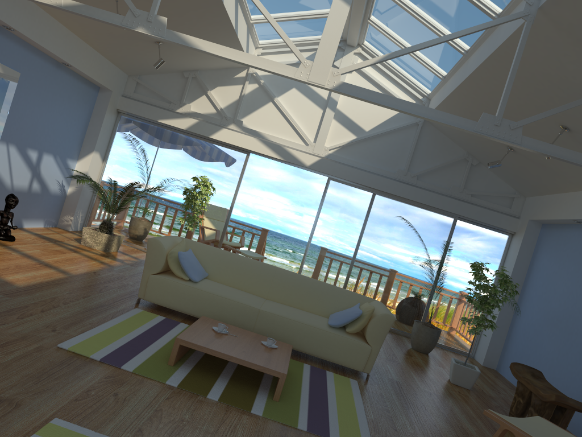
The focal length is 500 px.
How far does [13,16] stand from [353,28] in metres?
4.20

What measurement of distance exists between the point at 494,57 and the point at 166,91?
5.04m

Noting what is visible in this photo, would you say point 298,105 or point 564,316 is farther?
point 298,105

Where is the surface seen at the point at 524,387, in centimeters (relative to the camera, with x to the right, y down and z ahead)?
(220, 159, 475)

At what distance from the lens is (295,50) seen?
381 cm

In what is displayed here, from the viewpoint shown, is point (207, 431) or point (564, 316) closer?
point (207, 431)

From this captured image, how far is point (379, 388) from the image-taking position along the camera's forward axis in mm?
4512

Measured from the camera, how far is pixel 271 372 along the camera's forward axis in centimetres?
342

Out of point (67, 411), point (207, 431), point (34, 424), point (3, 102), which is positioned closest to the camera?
point (34, 424)

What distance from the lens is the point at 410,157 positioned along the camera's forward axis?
767cm

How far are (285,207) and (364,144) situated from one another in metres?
6.80

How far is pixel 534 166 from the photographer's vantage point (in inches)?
249

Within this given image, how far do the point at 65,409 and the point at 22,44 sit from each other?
4646 millimetres

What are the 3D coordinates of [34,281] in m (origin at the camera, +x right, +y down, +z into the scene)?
(-2.27, 0.56, 4.47)

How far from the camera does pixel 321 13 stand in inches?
267

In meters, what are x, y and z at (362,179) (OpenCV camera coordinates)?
(1.09, -0.59, 7.67)

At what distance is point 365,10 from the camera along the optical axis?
6498 mm

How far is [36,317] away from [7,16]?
10.4ft

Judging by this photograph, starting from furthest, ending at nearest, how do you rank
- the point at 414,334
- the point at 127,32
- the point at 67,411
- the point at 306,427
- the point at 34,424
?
the point at 414,334
the point at 127,32
the point at 306,427
the point at 67,411
the point at 34,424

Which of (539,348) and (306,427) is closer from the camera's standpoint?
(306,427)

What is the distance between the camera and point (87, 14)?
3.90 meters

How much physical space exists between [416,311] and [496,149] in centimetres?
265

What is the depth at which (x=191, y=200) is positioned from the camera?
23.6ft
